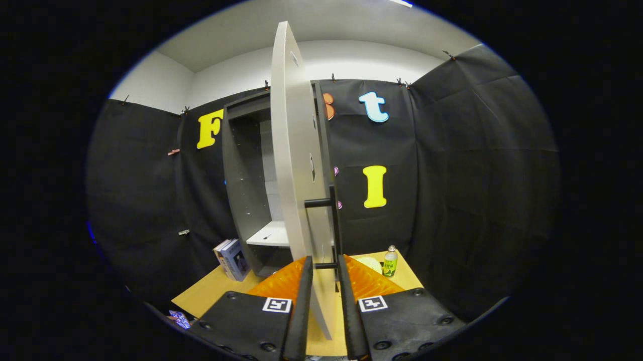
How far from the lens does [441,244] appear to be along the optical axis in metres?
0.79

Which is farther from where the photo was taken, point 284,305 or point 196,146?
point 196,146

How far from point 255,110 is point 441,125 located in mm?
971

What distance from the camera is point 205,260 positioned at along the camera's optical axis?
0.93 m

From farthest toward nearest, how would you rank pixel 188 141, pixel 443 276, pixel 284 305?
1. pixel 188 141
2. pixel 443 276
3. pixel 284 305

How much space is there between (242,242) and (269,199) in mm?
315

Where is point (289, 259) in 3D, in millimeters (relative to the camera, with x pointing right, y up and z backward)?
(-171, -401, -705)

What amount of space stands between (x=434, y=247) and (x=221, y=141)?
1611 millimetres

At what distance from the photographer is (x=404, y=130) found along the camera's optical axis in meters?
0.96

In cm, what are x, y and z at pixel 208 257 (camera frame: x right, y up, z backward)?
(-90.6, -62.8, -92.8)

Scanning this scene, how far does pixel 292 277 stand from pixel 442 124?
1.06 metres

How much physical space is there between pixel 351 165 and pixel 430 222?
2.257 feet

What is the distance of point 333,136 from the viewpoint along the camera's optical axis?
0.95 m

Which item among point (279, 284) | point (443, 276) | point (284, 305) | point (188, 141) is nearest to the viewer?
point (284, 305)

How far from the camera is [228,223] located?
3.001 feet

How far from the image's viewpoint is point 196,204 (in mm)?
889

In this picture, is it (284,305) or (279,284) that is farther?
(279,284)

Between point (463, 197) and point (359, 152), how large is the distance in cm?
69.3

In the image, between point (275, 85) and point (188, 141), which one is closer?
point (275, 85)

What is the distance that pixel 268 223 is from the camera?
2.473 ft

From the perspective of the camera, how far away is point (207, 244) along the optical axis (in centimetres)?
92.0

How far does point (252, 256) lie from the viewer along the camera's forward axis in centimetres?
56.8

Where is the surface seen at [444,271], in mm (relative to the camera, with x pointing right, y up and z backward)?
(762, -619, -712)
